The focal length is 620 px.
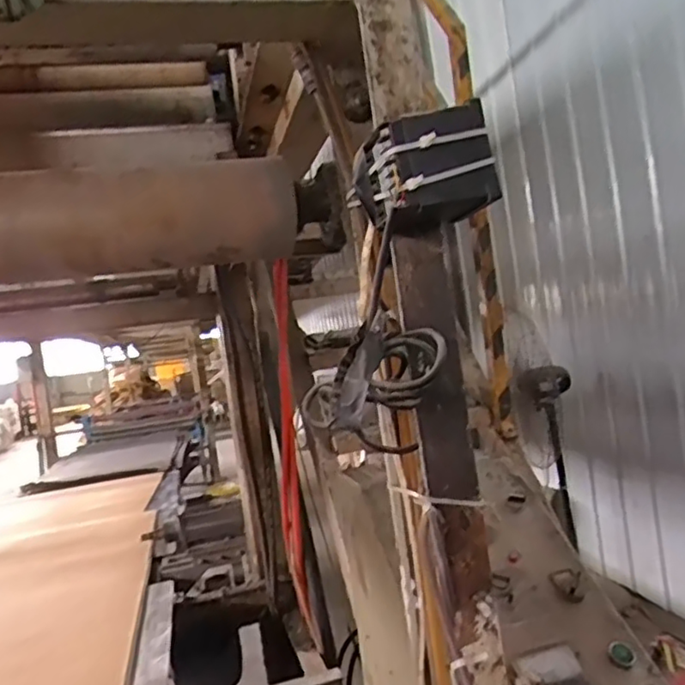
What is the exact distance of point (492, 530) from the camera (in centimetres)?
85.5

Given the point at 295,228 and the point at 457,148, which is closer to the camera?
the point at 457,148

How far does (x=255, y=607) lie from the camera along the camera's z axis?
1.72m

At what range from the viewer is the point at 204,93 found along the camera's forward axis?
4.040 ft

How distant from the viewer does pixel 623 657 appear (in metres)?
0.70

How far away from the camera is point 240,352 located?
69.89 inches

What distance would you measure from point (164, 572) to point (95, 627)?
1.480 feet

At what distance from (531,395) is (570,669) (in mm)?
2230

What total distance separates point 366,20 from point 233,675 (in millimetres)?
1694

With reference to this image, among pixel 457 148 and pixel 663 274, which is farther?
pixel 663 274

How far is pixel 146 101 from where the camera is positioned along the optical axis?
3.858 feet

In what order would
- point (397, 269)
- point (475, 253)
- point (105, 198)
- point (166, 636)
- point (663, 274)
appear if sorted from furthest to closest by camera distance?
point (663, 274), point (475, 253), point (166, 636), point (105, 198), point (397, 269)

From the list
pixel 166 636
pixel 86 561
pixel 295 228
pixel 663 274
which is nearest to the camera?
pixel 295 228

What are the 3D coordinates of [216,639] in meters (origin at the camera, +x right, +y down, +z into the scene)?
(-0.344, 0.811, 1.689)

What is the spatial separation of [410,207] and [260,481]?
149.7cm

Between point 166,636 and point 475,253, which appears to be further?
point 475,253

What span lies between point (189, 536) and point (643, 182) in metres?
2.21

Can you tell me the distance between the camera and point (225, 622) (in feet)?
5.58

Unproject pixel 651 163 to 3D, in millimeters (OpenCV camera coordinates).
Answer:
(1240, -717, 2476)

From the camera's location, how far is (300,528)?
1623mm

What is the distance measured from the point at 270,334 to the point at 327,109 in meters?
1.24

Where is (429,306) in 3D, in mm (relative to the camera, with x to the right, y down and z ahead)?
(70, -29, 497)

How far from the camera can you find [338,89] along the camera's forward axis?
585 mm
